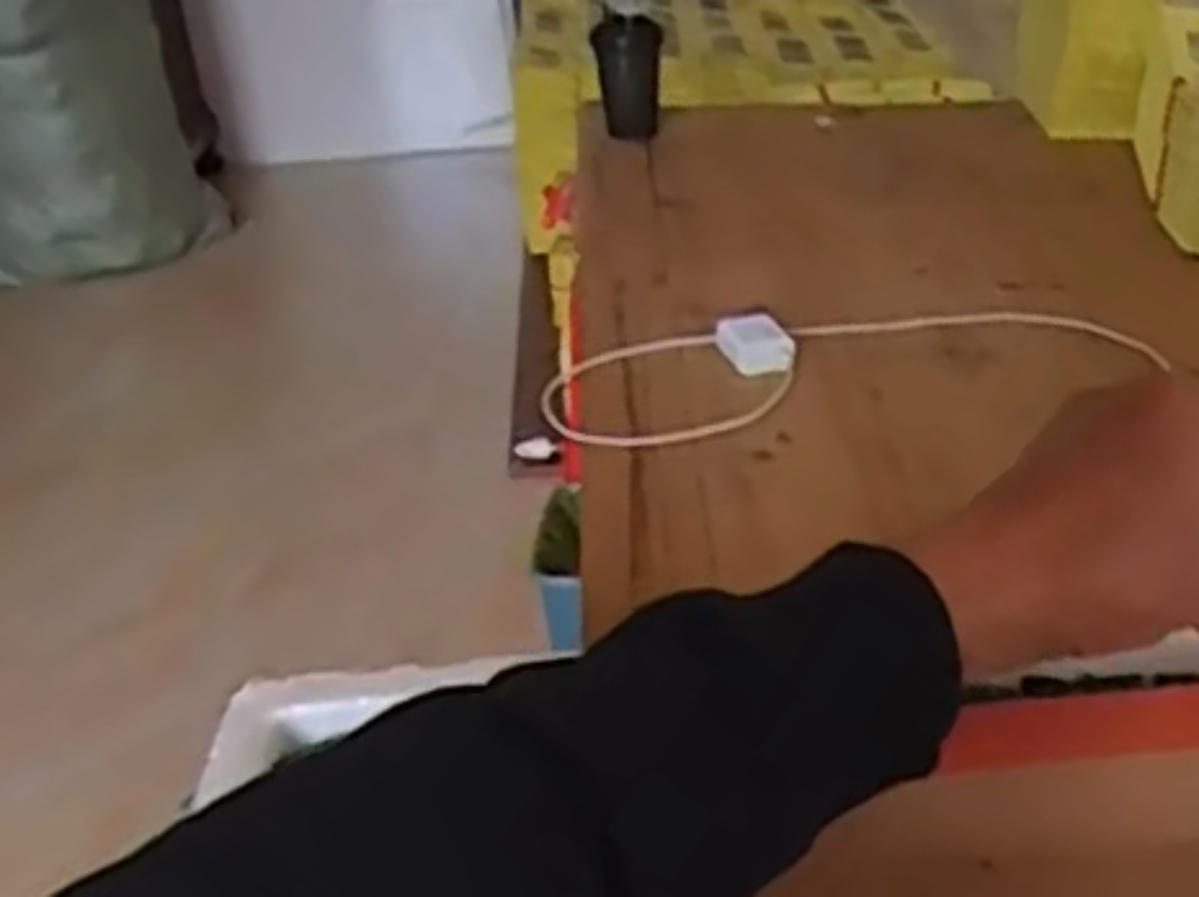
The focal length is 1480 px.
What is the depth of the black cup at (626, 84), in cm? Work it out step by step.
Edges: (628, 15), (622, 140)
Real span ~ 15.8 cm
Span in pixels = sqrt((628 - 622)**2 + (140 - 15)**2) = 125 px
Depth = focal length * real span / span in pixels = 1480 * 15.8 / 125 = 187.1 cm
